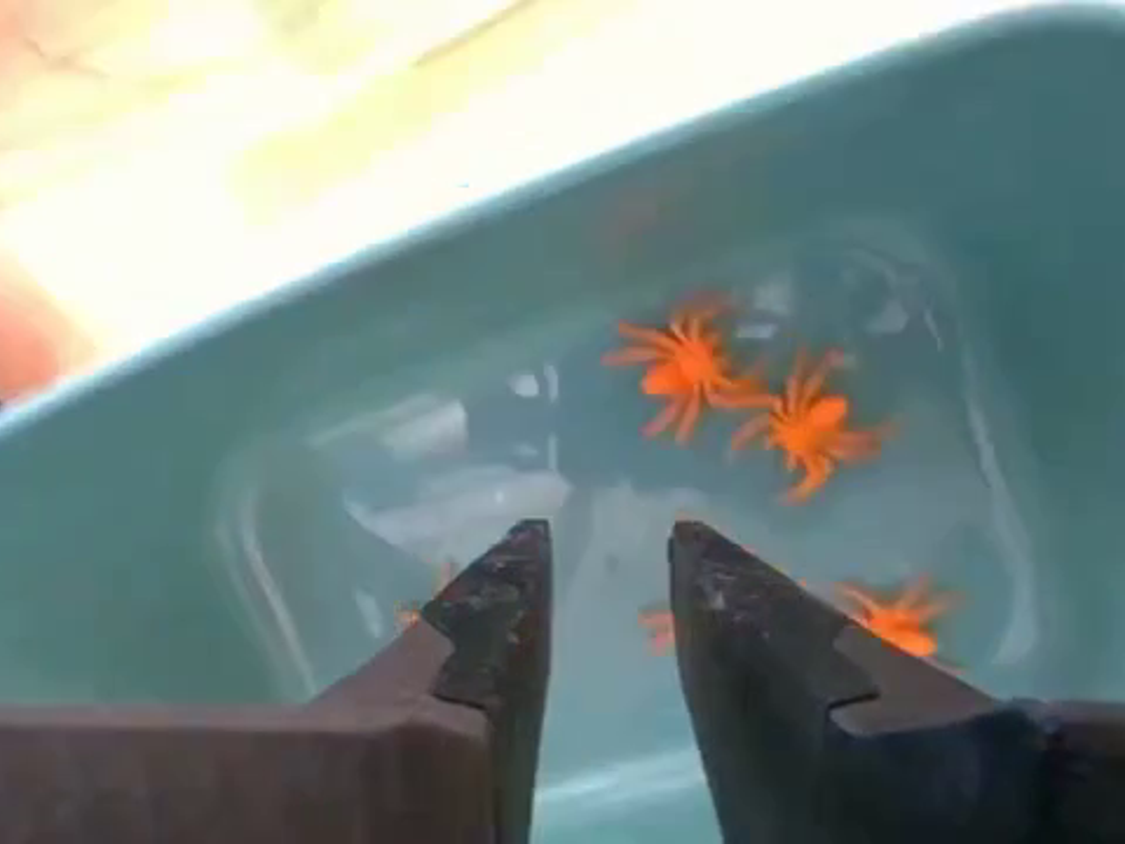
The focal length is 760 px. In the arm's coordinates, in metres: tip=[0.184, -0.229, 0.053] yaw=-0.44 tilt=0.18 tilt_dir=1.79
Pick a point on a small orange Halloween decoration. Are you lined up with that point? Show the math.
Small orange Halloween decoration: pixel (687, 376)
Going straight down, the gripper lands at: (626, 457)
Offset right in the image: about 0.013 m
Offset up in the image: about 0.018 m
Image right, in the arm's axes = (cos(yaw), sin(yaw)) = (cos(-0.44), sin(-0.44)) = (0.905, -0.426)
Image up, in the arm's axes = (-sin(yaw), cos(yaw)) = (0.426, 0.905)
Move = offset right * image right + offset up * image up = 0.013 * (0.905, -0.426) + 0.018 * (0.426, 0.905) = (0.019, 0.011) m
Goal = tip + move = (0.184, -0.229) + (0.019, 0.011) = (0.203, -0.218) m
Distance to move = sqrt(0.019^2 + 0.011^2) = 0.022 m
Lined up (within 0.02 m)? 0.022 >= 0.02, so no
